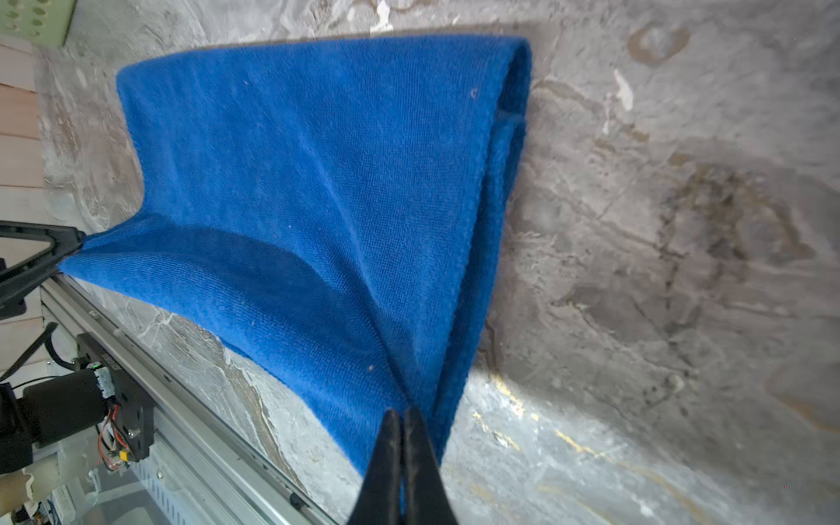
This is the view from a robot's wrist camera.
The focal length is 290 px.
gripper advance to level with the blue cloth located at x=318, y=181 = 89 millimetres.
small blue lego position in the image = Not in this picture.
